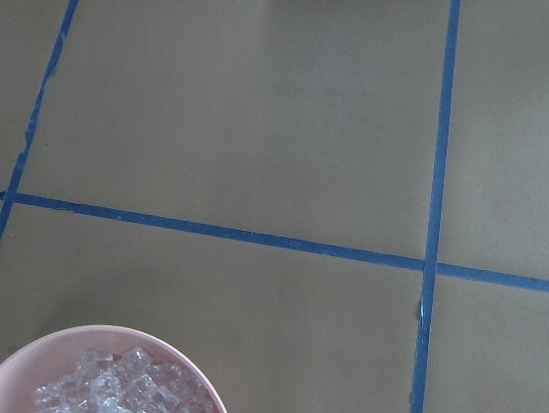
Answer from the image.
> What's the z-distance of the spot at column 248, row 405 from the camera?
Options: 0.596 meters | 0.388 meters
0.388 meters
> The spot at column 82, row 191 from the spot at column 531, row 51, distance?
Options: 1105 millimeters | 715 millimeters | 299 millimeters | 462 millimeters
462 millimeters
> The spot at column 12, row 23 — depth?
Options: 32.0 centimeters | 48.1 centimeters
48.1 centimeters
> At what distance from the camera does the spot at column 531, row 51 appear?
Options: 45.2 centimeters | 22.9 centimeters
45.2 centimeters
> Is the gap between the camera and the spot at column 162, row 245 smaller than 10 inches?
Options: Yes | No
No
